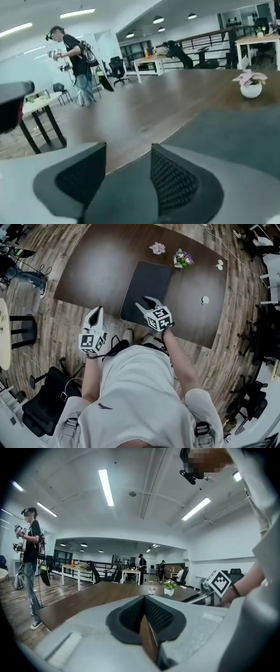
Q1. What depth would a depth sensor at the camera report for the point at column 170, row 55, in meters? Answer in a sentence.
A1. The camera is 2.07 m from the point at column 170, row 55.

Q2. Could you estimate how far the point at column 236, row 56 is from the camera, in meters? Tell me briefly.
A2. Approximately 1.93 m.

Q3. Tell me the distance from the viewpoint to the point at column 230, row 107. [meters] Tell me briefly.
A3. Around 0.31 m.

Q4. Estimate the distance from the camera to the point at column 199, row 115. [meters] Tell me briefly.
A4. Close to 0.34 m.

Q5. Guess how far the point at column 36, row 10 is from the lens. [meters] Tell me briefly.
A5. Depth: 2.23 m.

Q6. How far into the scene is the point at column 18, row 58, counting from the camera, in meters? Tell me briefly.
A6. Looks like 2.79 m.

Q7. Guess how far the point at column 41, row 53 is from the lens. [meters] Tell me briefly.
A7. About 3.17 m from the camera.

